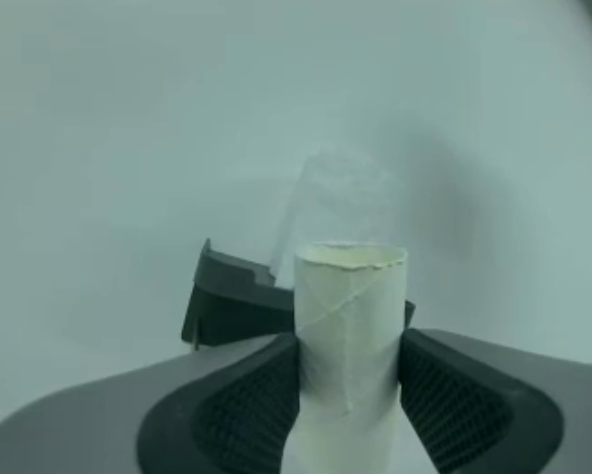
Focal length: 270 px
- the empty pale cardboard tube near (347, 327) z-depth (inches): 3
- the spot at pixel (409, 396) depth (inches): 3
- the spot at pixel (442, 100) or the spot at pixel (113, 235) in front: spot at pixel (113, 235)
- the spot at pixel (425, 144) distance from lens (inches): 12
- depth reading for the spot at pixel (342, 235) (inches): 7
- the spot at pixel (128, 75) distance from viewpoint (inches): 8
- viewer distance to the spot at pixel (527, 31) (inches): 15
